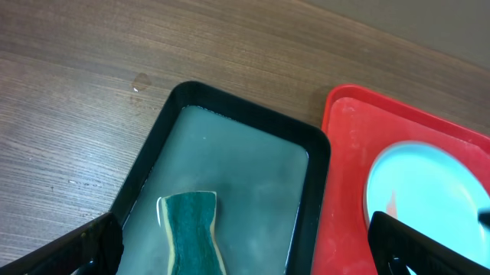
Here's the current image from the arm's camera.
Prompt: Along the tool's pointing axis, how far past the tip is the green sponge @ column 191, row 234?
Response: Along the tool axis, the green sponge @ column 191, row 234 sits beyond the tool tip by 0.094 m.

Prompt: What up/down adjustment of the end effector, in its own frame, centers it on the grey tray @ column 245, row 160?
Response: In the gripper's frame, the vertical correction needed to align with the grey tray @ column 245, row 160 is 0.081 m down.

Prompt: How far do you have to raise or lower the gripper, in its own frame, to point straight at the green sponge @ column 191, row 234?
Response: The up/down offset of the green sponge @ column 191, row 234 from the tool axis, in the gripper's own frame, is 0.106 m down.

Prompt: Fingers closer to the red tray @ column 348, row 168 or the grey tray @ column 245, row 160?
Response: Between the grey tray @ column 245, row 160 and the red tray @ column 348, row 168, the closer to the fingers is the grey tray.

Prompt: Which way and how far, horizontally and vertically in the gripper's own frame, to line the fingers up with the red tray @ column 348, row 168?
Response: The alignment correction needed for the red tray @ column 348, row 168 in gripper coordinates is 0.133 m right and 0.103 m down.

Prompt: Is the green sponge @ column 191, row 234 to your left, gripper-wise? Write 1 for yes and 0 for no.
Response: 1

